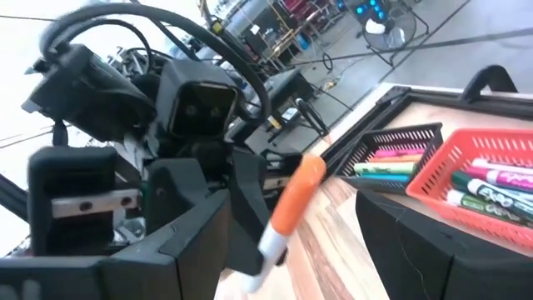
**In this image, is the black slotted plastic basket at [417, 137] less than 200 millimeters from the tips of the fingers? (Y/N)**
N

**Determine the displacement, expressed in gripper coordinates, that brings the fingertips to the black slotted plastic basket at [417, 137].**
right 223 millimeters, down 71 millimeters and forward 305 millimeters

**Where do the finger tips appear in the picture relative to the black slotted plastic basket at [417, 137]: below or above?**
below

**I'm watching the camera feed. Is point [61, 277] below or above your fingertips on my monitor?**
below

